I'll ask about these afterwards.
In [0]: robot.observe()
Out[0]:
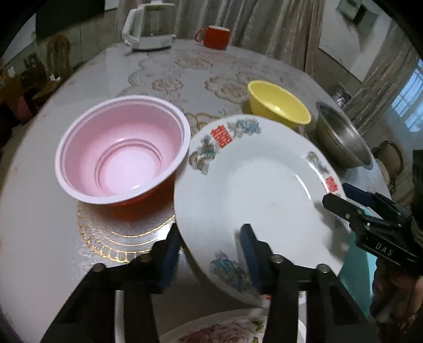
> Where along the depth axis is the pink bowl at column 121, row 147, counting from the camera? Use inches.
6.3
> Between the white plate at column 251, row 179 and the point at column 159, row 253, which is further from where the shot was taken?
white plate at column 251, row 179
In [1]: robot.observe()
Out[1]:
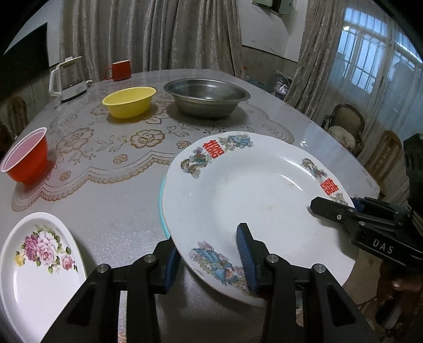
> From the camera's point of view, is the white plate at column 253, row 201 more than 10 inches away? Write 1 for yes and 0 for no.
0
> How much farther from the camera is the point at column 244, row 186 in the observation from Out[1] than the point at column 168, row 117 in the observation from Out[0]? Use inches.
1.2
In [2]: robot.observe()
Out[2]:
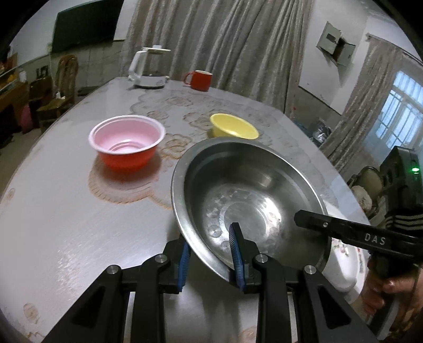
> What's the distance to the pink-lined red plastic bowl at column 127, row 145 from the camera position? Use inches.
10.2
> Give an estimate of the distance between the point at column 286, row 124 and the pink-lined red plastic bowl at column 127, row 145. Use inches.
27.7
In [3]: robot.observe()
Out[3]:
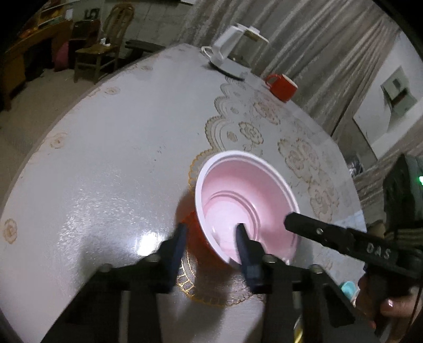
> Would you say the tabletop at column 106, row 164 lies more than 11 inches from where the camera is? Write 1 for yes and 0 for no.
0
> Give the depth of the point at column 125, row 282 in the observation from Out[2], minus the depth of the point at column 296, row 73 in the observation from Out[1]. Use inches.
-65.5
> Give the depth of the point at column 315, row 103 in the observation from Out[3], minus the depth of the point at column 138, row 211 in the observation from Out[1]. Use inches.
47.3
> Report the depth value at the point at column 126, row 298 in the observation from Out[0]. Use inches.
1.8
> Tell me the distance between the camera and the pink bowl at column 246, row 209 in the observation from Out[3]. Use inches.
7.0
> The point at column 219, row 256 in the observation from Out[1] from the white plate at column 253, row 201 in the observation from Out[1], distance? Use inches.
3.1
